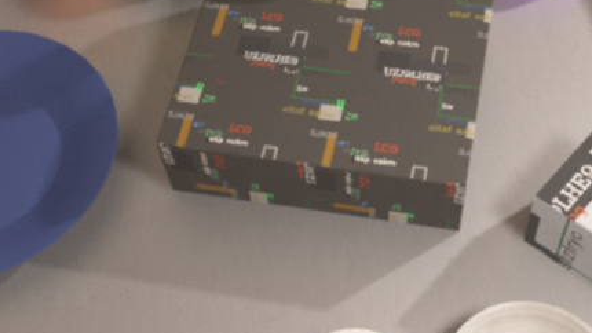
> What's the distance to the box near (329, 95) from the camera position (millimeters)? Answer in JSON.
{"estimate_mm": 654}
> So how far is the box near (329, 95) from point (554, 318) (millimeters)? Answer in JSON.
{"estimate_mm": 210}
> What distance separates point (556, 249) from the camera (millimeters)? Answer in JSON.
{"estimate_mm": 625}
> Distance of point (178, 32) from the lens (millimeters)? Answer in JSON.
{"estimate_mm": 776}
> How far does point (342, 174) lie from the point of view of this shot (millimeters)? Answer in JSON.
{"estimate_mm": 626}
> I want the one farther from the camera, point (554, 318) or point (409, 19). Answer in JSON.
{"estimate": "point (409, 19)"}
